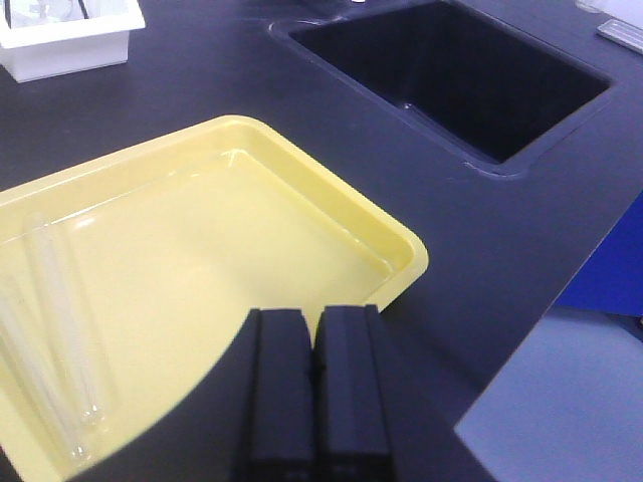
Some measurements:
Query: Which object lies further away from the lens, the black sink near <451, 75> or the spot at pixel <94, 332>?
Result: The black sink near <451, 75>
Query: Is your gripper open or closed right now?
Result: Closed, or very nearly so.
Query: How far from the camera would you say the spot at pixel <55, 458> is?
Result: 27.4cm
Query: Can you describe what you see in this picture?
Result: A pale yellow tray holding two whitish, translucent stick-like objects sits on a dark countertop near a black sink-like basin, with part of a white container behind it and the dark gripper fingers in front.
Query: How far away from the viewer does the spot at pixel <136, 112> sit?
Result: 54.5cm
